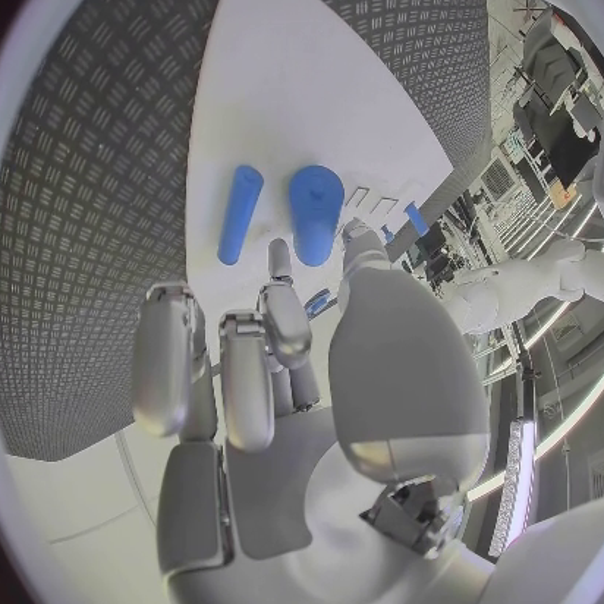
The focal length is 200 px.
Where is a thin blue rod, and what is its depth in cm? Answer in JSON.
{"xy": [241, 214], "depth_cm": 9.0}
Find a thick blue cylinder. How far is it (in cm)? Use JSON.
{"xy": [314, 214], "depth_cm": 11.0}
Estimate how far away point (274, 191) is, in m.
0.115
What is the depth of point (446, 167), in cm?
26.7
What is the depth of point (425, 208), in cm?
40.6
